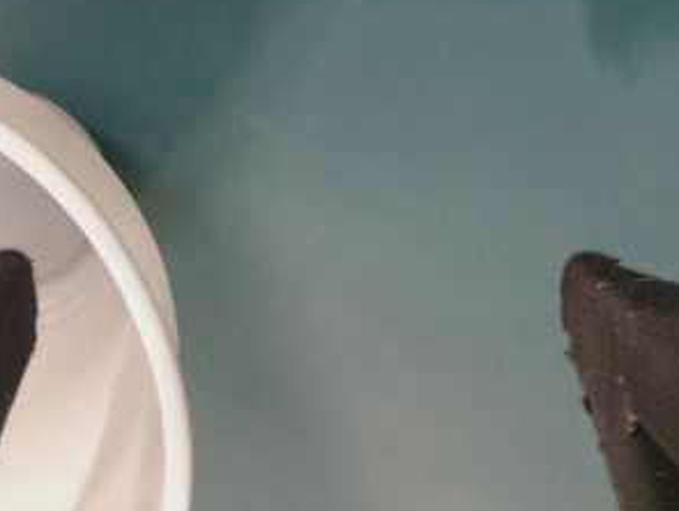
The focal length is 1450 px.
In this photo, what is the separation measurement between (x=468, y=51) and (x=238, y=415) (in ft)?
0.214

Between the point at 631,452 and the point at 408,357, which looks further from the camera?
the point at 408,357

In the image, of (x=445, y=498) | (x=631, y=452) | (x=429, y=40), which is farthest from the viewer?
(x=445, y=498)

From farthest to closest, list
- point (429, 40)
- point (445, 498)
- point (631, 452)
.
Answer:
point (445, 498), point (429, 40), point (631, 452)

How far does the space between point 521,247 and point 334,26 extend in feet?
0.136

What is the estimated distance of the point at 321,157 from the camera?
20.4cm

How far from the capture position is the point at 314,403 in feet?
0.715

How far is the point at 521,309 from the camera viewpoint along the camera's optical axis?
211 millimetres

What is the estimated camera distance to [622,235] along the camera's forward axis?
206mm

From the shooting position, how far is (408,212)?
0.677 ft

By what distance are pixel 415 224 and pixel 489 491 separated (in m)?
0.045

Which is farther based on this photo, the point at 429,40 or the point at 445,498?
the point at 445,498

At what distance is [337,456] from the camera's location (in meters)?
0.221

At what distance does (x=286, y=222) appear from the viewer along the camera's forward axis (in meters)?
0.208

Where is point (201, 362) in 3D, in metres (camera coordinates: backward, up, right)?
(-0.217, -0.016, -0.021)

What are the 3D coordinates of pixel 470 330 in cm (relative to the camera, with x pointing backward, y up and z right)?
(-21.2, -1.1, 1.9)

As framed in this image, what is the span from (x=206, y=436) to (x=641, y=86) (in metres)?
0.083

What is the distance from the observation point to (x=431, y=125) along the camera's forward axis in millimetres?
202

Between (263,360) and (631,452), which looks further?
(263,360)

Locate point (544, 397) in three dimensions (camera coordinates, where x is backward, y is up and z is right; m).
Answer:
(-0.215, -0.021, 0.031)

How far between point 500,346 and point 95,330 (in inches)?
2.33

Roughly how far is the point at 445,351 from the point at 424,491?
2.4cm

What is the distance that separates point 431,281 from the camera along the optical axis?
21.0 centimetres
